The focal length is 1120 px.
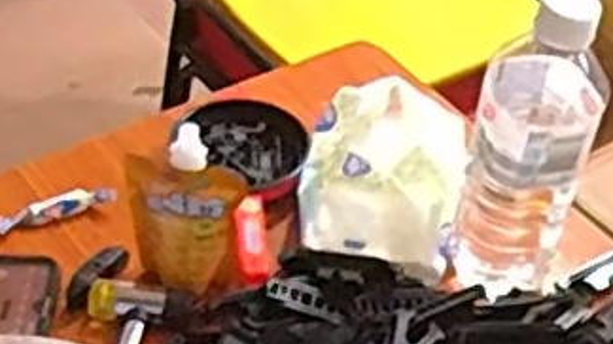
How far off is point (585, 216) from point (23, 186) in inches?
15.24

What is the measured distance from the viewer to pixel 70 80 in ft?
6.439

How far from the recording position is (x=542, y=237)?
2.257 ft

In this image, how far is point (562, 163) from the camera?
0.630 m

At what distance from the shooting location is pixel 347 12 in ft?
4.897

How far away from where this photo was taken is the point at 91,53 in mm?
2016

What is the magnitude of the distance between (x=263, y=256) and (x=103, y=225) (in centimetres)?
12.2

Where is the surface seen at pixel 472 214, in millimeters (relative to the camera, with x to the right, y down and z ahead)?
(103, 26, 690)

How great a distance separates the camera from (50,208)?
74.3 cm

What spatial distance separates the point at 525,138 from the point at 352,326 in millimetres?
146

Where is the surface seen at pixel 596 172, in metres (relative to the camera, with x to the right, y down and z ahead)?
(0.213, 0.001, 0.811)

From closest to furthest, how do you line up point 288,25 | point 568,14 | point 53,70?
point 568,14 → point 288,25 → point 53,70

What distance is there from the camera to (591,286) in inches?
28.04

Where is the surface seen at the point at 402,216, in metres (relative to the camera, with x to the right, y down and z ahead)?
(0.061, 0.028, 0.710)

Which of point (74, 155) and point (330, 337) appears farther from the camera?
point (74, 155)

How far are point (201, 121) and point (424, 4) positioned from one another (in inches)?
30.71

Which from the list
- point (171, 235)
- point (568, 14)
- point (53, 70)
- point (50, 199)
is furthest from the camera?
point (53, 70)

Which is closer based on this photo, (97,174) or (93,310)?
(93,310)

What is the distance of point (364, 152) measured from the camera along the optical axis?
0.745 metres

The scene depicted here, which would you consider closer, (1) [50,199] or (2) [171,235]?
(2) [171,235]

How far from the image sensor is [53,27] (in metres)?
2.046

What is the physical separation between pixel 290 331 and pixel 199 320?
0.237 feet

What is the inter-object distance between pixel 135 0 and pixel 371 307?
5.048 feet
